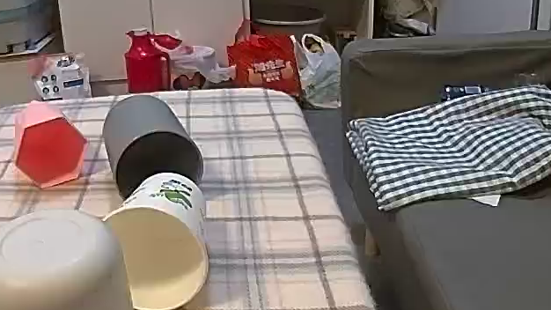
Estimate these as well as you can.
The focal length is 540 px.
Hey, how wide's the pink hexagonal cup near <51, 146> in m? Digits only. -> 0.075
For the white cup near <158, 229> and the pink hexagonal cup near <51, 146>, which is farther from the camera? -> pink hexagonal cup
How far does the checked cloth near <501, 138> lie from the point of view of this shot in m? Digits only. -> 0.855
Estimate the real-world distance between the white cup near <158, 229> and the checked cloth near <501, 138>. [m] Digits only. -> 0.767
